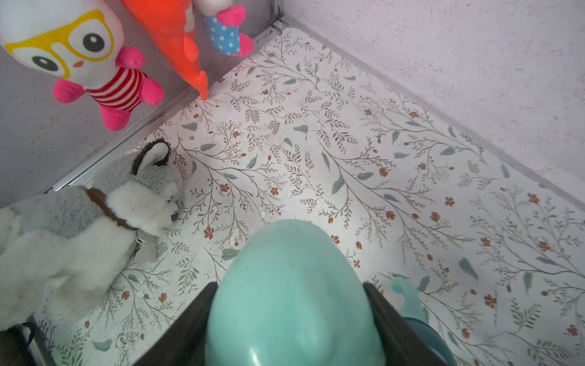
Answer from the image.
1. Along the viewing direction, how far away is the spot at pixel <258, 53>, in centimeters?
49.0 cm
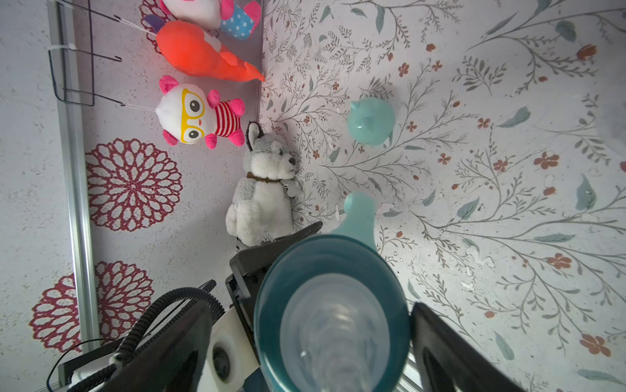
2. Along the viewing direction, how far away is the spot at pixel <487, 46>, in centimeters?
25.2 cm
